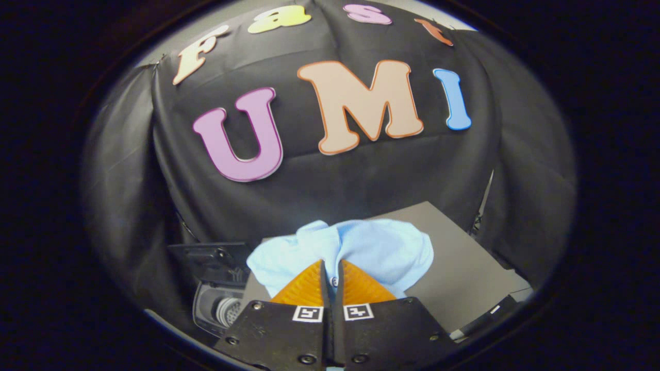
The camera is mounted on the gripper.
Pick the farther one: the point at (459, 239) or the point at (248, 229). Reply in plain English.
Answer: Measured from the camera, the farther of the point at (459, 239) and the point at (248, 229) is the point at (248, 229).
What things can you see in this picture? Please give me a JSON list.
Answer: ["light blue cloth", "gripper with orange fingertips", "grey table", "black fabric backdrop", "colourful letters", "dark open case"]
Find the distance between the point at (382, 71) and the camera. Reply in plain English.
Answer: The camera sees the point at (382, 71) at a depth of 34.4 centimetres.
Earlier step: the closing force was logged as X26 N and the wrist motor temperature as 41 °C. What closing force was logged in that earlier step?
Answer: The closing force was logged as X26 N.
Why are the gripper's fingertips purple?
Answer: They're orange, not purple.
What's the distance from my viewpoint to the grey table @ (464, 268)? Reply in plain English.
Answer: From the lens, the grey table @ (464, 268) is about 15.2 centimetres away.
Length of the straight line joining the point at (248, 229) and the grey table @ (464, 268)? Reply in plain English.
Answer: distance from the point at (248, 229) to the grey table @ (464, 268) is roughly 68.3 centimetres
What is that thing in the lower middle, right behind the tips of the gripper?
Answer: It is a crumpled light blue cloth.
